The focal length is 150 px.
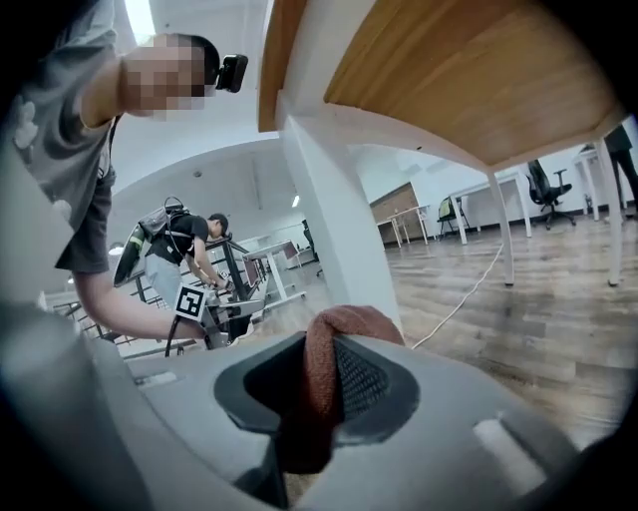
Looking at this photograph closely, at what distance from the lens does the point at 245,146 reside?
5.019 feet

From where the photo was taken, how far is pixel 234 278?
4.757ft

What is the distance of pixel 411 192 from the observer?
2955 mm

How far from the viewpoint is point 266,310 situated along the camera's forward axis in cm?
176.5

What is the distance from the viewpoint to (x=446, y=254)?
1.563 meters

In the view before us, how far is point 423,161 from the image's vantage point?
7.648 feet

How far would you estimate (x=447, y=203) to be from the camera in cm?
207.9

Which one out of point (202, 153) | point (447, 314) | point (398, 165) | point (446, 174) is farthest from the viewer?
point (398, 165)

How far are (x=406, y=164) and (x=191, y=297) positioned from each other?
3.601 meters

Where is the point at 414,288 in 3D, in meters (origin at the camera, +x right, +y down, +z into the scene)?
(0.746, 0.252, 1.080)

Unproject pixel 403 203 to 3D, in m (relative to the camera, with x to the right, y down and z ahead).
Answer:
(1.978, -1.304, 3.242)

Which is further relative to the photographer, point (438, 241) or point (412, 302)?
point (438, 241)

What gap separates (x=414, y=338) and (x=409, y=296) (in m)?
0.458

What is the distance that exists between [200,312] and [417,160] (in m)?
3.582

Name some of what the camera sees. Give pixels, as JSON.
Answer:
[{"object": "white table leg", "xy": [334, 210]}]

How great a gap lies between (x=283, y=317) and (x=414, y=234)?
3.437 metres

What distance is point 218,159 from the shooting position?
5.057ft

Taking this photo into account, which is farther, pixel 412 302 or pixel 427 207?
pixel 427 207
